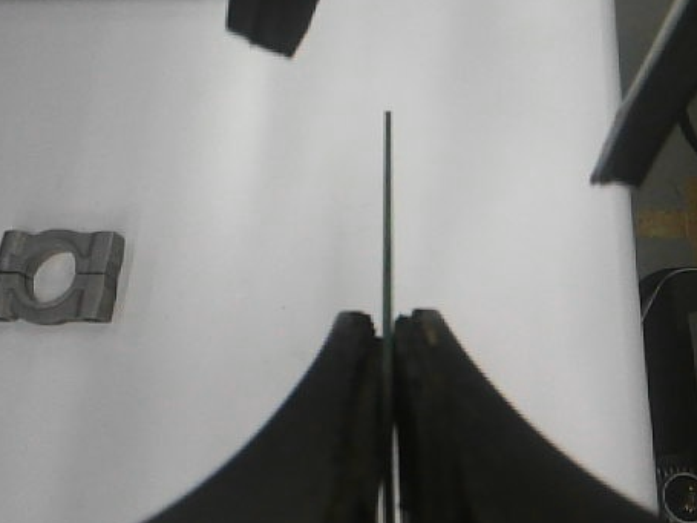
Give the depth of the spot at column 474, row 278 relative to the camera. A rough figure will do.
12 in
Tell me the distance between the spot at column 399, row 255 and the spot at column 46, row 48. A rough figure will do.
8 in
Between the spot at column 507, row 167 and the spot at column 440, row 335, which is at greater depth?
The spot at column 507, row 167
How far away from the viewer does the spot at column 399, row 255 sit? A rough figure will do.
12 in
